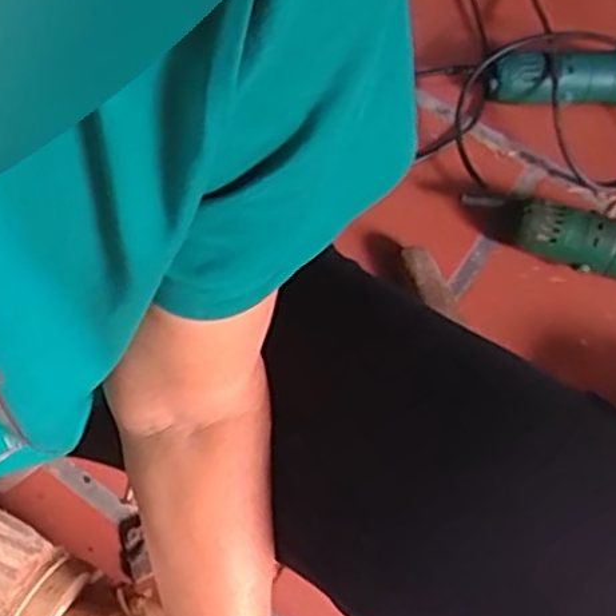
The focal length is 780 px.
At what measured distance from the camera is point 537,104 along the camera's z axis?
30.52 inches

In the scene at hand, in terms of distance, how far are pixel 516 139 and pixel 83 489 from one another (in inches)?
21.22

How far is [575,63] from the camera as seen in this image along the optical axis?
77.1 centimetres

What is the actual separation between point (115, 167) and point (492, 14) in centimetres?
72.8

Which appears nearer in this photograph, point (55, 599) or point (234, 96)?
point (234, 96)

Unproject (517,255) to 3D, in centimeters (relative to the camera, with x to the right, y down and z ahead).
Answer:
(19.8, -4.9, 75.3)

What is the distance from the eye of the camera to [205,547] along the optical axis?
0.365m

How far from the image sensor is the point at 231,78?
18.6cm

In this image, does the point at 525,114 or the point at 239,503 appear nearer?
the point at 239,503

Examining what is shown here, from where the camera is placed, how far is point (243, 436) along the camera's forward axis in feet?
1.201

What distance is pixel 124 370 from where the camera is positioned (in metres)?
0.352

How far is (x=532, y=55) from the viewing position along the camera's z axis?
2.511 ft

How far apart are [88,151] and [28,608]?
0.314 m

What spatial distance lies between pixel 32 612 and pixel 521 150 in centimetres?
61.2

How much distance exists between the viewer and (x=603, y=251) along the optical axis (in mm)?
723

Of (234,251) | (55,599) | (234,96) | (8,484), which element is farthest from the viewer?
(8,484)

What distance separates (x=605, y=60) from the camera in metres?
0.778

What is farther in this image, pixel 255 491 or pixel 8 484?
pixel 8 484

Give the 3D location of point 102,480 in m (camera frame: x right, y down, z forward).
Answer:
(-0.175, 0.146, 0.646)

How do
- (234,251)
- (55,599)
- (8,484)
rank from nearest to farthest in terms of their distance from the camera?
(234,251) < (55,599) < (8,484)

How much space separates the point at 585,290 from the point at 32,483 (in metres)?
0.524

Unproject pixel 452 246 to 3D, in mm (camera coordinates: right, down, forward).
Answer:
(134, -57, 739)

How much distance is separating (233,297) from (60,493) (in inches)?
16.82
